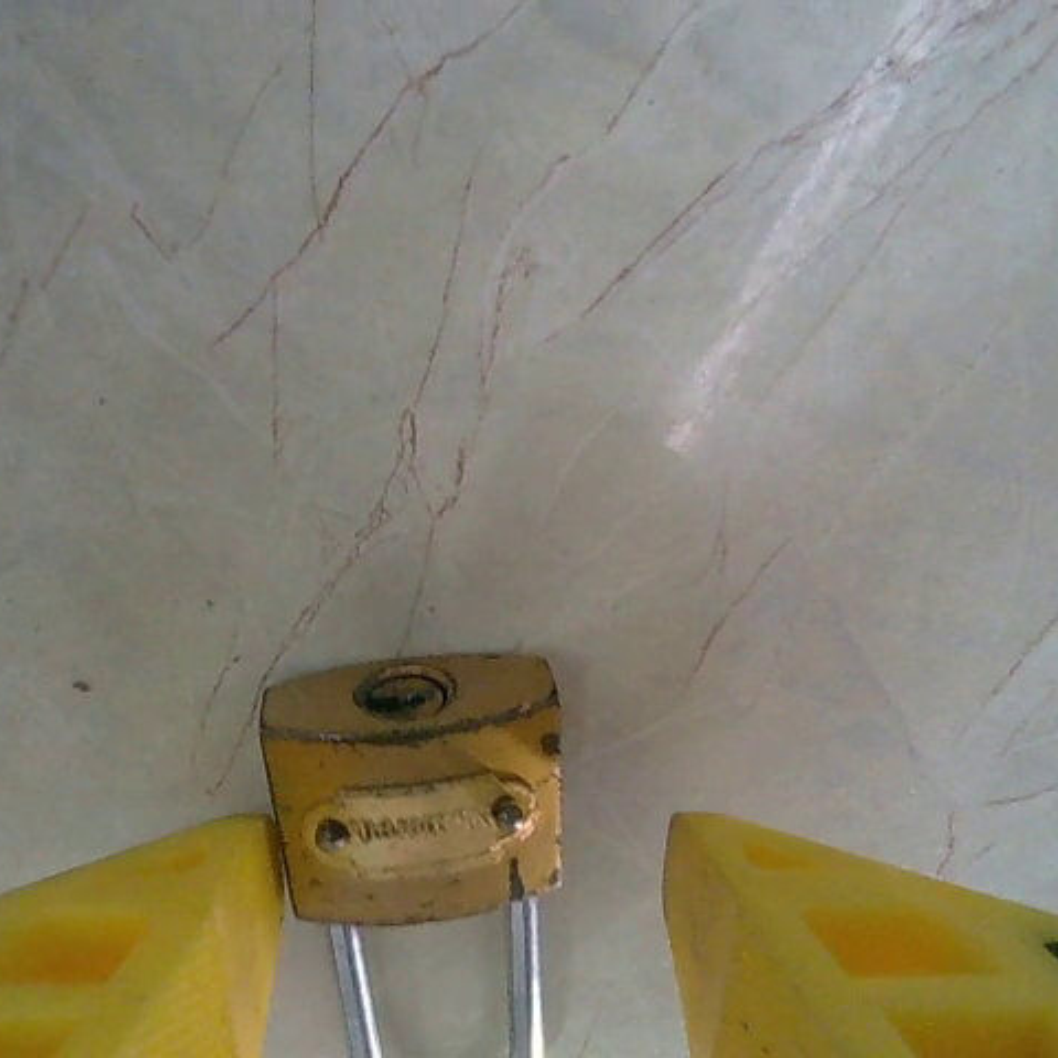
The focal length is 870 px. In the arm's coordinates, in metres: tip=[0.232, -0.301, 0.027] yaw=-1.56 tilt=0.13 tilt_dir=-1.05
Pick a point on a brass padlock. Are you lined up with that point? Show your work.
Brass padlock: at (413, 790)
Going straight down, the gripper lands at: (473, 859)
Offset right in the image ≈ -0.006 m
Offset up in the image ≈ 0.013 m
Image right, in the arm's axes = (cos(yaw), sin(yaw)) = (cos(-1.56), sin(-1.56)) = (0.011, -1.000)
Image up, in the arm's axes = (-sin(yaw), cos(yaw)) = (1.000, 0.011)
Move = offset right × image right + offset up × image up = -0.006 × (0.011, -1.000) + 0.013 × (1.000, 0.011) = (0.013, 0.006) m
New position = tip + move = (0.232, -0.301) + (0.013, 0.006) = (0.245, -0.295) m
Distance to move = √(0.013² + 0.006²) = 0.014 m
Lined up (within 0.02 m)? 0.014 < 0.02, so yes
